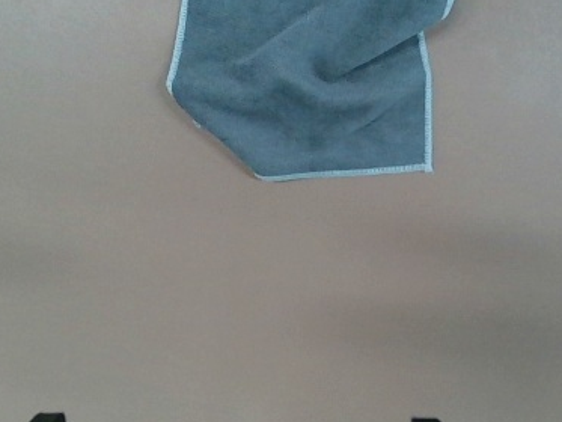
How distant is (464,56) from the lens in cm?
52.3

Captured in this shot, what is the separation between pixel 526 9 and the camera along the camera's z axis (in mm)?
514

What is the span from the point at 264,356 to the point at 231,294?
0.073 m

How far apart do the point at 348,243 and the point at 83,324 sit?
27.6 cm

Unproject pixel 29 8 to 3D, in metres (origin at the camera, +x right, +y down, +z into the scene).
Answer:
(-0.223, -0.179, 0.515)

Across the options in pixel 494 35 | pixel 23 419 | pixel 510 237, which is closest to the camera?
pixel 494 35

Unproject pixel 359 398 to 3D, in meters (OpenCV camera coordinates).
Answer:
(0.081, 0.193, 0.597)

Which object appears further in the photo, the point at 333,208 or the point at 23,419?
the point at 23,419

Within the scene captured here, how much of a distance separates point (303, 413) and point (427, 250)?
21.2 cm

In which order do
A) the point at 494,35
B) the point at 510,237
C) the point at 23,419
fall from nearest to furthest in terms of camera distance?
the point at 494,35, the point at 510,237, the point at 23,419

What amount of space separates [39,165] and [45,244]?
78 mm

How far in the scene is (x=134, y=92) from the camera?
0.531m

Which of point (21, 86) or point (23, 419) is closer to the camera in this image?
point (21, 86)

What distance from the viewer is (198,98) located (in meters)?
0.526

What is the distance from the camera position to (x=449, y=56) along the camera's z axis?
52.4 cm

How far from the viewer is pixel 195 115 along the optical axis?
20.90 inches

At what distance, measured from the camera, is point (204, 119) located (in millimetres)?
532

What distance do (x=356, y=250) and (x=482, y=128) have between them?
0.163 metres

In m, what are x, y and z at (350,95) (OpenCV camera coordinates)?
(0.062, -0.103, 0.524)

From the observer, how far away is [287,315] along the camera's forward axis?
0.577m

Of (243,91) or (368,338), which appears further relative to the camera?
(368,338)

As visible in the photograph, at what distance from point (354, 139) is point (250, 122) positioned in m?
0.097

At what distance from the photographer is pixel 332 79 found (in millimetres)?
525
